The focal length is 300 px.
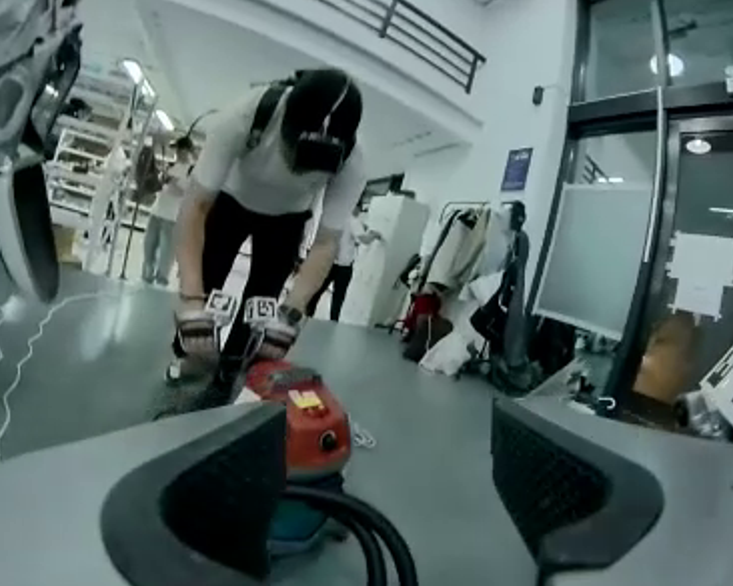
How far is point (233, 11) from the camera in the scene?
5.887ft

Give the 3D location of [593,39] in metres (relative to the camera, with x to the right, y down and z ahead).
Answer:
(2.454, -2.735, 2.095)

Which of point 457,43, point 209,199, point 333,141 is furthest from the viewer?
point 457,43

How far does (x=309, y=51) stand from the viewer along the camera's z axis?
2151 millimetres

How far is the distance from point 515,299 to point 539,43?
9.220 ft

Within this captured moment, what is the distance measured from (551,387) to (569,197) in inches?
68.38

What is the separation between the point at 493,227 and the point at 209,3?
3.015 meters

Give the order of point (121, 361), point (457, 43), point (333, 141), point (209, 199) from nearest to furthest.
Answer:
point (333, 141), point (209, 199), point (121, 361), point (457, 43)

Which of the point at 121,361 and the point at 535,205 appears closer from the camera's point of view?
the point at 121,361

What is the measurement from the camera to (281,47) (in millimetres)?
2126

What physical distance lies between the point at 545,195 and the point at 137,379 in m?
3.122

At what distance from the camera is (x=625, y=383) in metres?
1.734

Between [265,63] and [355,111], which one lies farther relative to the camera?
[265,63]

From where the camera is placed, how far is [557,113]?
2220mm

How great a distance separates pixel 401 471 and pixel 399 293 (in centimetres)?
265.0

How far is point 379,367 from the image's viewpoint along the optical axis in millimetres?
2197

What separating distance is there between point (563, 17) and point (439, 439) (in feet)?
13.134

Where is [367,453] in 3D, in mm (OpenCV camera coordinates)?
(-3, 651, 1179)

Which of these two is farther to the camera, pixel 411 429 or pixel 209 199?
pixel 411 429

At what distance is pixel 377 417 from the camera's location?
1.483 meters

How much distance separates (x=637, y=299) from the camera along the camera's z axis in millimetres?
1697

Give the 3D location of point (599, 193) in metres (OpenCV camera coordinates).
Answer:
(2.008, -0.829, 2.096)

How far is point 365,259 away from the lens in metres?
3.931
